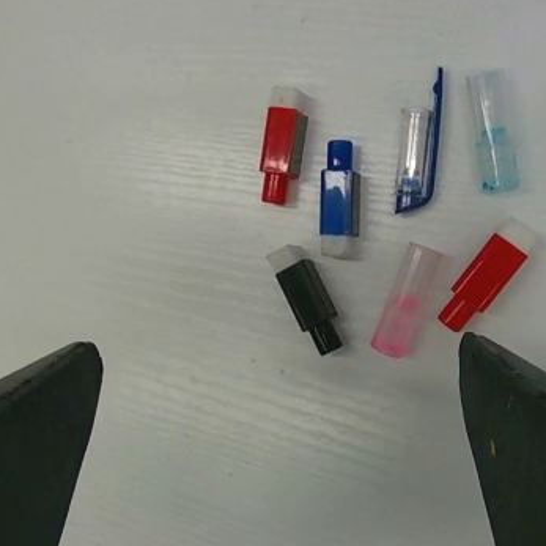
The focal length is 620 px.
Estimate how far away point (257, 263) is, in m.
0.231
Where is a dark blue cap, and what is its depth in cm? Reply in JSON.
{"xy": [339, 150], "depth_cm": 21.2}
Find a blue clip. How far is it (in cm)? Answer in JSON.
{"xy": [416, 181], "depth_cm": 20.7}
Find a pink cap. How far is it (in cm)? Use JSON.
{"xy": [395, 332], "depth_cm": 20.6}
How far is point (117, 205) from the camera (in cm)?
25.0
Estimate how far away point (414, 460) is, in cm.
21.4
